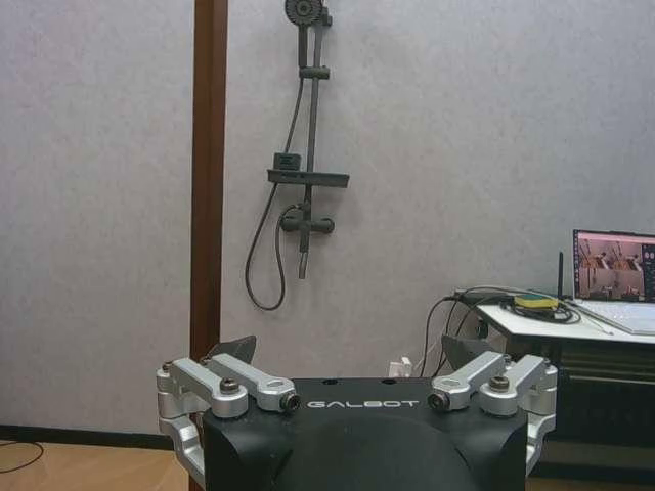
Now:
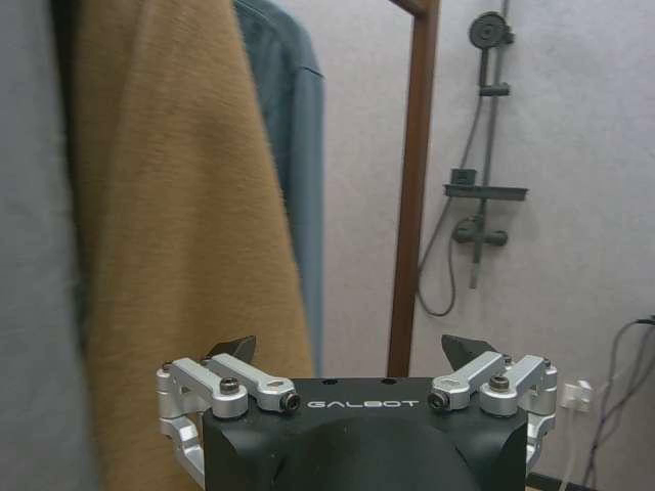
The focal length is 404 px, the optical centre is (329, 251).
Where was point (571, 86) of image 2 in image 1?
[385, 76]
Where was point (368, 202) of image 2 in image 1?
[187, 188]
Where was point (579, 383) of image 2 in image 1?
[402, 360]
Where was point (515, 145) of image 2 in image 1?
[337, 131]
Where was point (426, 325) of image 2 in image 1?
[257, 320]
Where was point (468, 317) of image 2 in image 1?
[299, 309]
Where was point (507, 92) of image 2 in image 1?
[327, 76]
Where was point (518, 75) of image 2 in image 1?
[337, 59]
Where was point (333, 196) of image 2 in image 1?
[143, 182]
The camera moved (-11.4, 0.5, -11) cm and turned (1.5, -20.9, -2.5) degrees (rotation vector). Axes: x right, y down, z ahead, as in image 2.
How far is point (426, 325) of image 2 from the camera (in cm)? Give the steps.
Match in image 1: (257, 320)
Lens distortion: small
Corrected for the turn = (257, 320) rotated by (-1.5, 20.9, 2.5) degrees = (403, 331)
Parallax in x = 403 - 426 = -23 px
Pixels from centre = 403 - 329 = 74 px
Depth = (focal length × move right - pixels from centre × move ahead) / parallax = (404 × (-11.4) - 74 × (-11)) / (-23) = (-4605.6 - (-814)) / (-23) = -3791.6 / (-23) = 164.9 cm
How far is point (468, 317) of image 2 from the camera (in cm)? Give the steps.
Match in image 1: (299, 309)
Lens distortion: small
Corrected for the turn = (299, 309) rotated by (-1.5, 20.9, 2.5) degrees = (447, 324)
Parallax in x = 447 - 468 = -21 px
Pixels from centre = 447 - 329 = 118 px
Depth = (focal length × move right - pixels from centre × move ahead) / parallax = (404 × (-11.4) - 118 × (-11)) / (-21) = (-4605.6 - (-1298)) / (-21) = -3307.6 / (-21) = 157.5 cm
